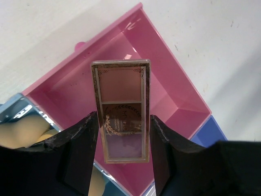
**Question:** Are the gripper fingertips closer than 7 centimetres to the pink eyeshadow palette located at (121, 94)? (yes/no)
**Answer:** yes

